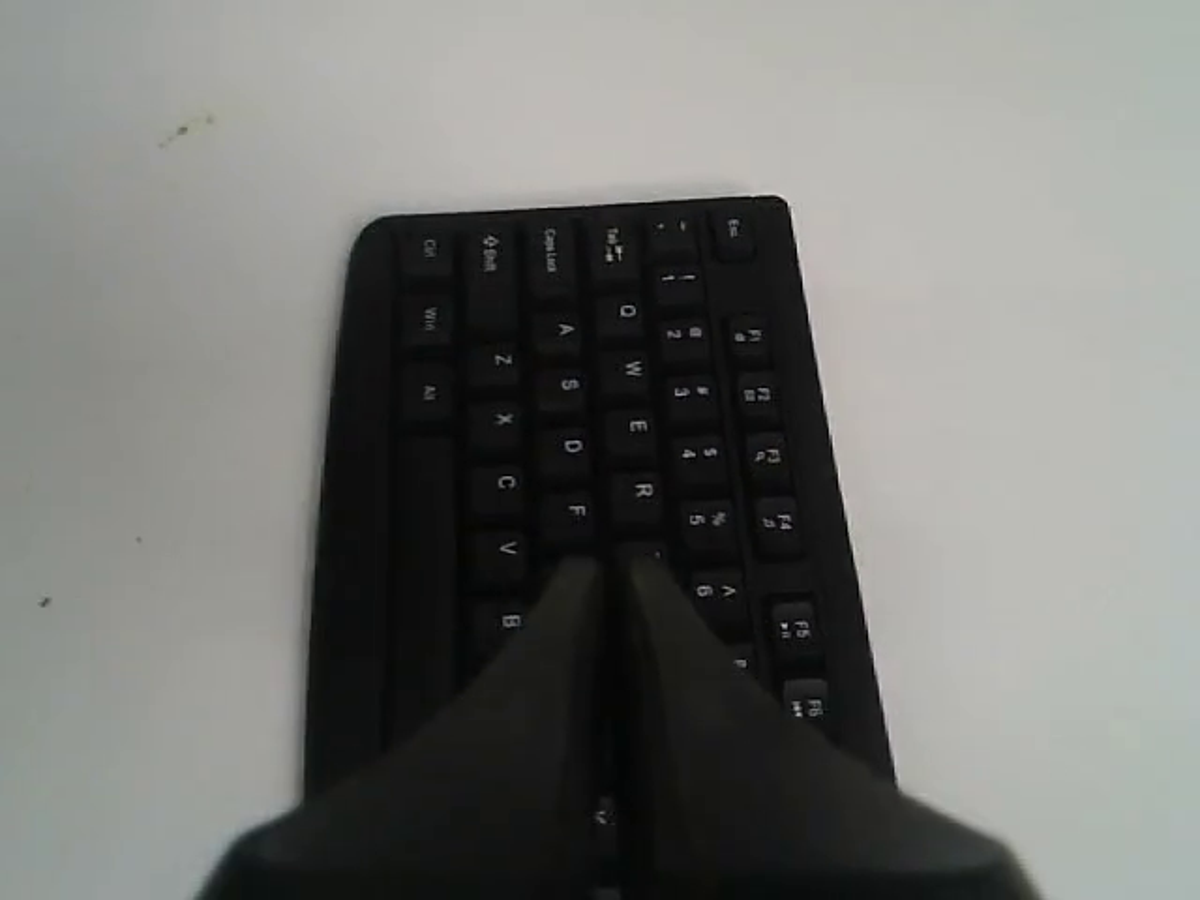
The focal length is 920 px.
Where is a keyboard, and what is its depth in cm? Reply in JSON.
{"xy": [582, 379], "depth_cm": 26.5}
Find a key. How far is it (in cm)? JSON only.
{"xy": [777, 516], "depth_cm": 24.9}
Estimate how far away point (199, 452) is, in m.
0.28
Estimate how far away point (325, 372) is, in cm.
28.6
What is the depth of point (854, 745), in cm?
22.8
